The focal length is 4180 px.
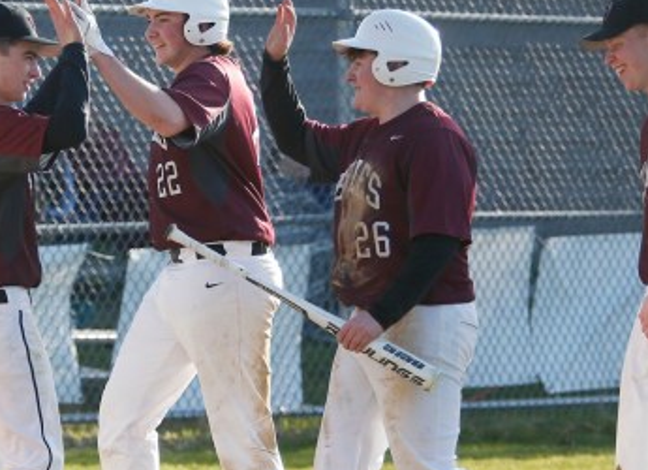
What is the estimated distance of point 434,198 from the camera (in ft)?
45.0

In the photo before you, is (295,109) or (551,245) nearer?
(295,109)

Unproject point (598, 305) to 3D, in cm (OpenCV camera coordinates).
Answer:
(171, 44, 2614)

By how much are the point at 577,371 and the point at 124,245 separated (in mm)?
3062

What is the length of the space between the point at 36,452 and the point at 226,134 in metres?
1.37

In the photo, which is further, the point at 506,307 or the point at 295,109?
the point at 506,307

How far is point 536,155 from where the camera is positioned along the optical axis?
3363 cm

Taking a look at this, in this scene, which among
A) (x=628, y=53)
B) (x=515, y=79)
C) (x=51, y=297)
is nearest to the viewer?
(x=628, y=53)

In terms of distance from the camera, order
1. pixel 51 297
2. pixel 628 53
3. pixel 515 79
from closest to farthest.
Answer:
pixel 628 53, pixel 51 297, pixel 515 79

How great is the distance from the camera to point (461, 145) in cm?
1407

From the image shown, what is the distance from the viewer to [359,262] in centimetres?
1424

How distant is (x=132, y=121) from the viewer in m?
30.5

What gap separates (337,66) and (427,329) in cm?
1421

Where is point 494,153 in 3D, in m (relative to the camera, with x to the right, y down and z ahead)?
(1.37, -0.66, 33.59)

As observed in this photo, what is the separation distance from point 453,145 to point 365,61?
0.61 m

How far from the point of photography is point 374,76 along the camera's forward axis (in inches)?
565

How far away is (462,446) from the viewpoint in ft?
79.7

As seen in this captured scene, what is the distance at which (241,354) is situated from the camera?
14.9m

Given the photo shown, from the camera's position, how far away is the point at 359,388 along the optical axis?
1436 cm

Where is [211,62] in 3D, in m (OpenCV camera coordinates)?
(-0.40, -0.61, 14.93)

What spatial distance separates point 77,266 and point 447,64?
9.78 meters

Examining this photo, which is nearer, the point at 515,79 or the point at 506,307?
the point at 506,307

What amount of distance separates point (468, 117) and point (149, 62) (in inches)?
202
